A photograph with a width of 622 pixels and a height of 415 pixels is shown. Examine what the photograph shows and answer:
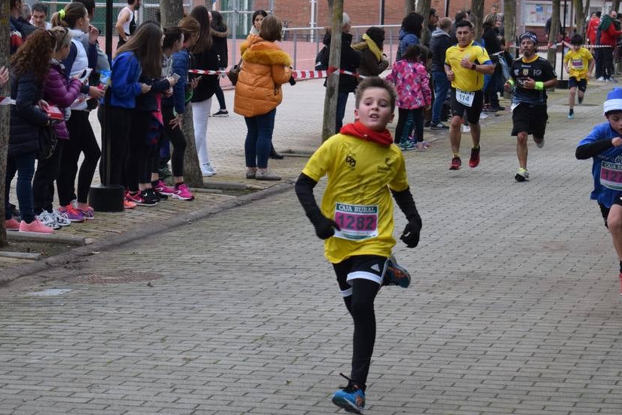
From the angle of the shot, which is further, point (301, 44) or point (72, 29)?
point (301, 44)

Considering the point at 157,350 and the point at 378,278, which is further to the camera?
the point at 157,350

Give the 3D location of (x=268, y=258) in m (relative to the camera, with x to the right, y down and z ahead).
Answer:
(-0.36, 0.44, 12.07)

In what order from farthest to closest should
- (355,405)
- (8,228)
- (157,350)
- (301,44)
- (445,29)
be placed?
1. (301,44)
2. (445,29)
3. (8,228)
4. (157,350)
5. (355,405)

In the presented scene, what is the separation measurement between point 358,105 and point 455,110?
1142 centimetres

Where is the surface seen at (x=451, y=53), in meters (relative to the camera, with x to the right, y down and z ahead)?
(1.87, -2.04, 18.90)

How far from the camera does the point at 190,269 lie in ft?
37.6

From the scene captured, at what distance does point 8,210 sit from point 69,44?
164cm

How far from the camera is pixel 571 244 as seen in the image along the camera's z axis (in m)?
12.9

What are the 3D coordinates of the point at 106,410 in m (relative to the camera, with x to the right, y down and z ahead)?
(-1.04, 1.03, 7.16)

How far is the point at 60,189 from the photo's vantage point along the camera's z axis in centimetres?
1342

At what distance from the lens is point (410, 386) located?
306 inches

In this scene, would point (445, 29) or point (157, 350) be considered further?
point (445, 29)

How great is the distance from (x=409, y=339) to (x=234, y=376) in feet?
4.92

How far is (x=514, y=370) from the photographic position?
26.7ft

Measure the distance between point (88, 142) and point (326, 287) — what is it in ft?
12.0

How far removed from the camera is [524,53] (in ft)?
57.8

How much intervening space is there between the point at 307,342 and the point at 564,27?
42.9m

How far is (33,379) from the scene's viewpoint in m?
7.77

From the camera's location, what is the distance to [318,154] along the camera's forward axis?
736cm

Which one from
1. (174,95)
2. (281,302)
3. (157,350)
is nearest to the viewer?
(157,350)

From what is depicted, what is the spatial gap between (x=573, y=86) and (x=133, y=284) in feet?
62.3

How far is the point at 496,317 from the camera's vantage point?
9.65 meters
